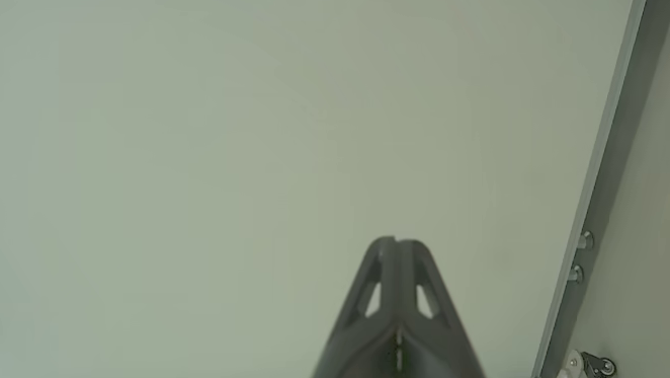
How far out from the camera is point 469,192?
33.30 inches

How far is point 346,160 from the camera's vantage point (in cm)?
82.0

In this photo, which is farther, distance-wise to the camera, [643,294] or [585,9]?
[643,294]

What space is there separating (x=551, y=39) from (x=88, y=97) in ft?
2.255

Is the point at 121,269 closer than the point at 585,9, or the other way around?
the point at 585,9

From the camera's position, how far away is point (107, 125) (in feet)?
2.591

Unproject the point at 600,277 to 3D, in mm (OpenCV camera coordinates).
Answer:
(525, 174, 929)

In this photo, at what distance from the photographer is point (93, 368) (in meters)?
1.059

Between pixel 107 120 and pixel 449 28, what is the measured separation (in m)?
0.527

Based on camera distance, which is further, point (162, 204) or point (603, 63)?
point (162, 204)

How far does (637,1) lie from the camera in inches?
27.01

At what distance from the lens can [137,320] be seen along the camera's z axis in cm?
99.1

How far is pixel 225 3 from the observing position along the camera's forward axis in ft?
2.308

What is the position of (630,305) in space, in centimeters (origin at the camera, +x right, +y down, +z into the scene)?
(52.2, 20.6, 82.4)

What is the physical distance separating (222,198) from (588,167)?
2.056 feet

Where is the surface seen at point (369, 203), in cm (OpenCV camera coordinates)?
(6.2, 2.5, 86.0)

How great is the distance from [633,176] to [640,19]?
0.263 meters

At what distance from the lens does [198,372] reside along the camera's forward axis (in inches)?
42.10

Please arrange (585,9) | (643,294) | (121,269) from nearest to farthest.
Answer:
(585,9), (643,294), (121,269)

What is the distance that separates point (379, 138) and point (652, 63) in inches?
17.89

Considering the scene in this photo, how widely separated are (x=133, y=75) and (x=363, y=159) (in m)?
0.363

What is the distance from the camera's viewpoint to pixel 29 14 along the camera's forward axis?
714 mm

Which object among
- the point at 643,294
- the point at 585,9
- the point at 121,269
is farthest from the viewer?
the point at 121,269
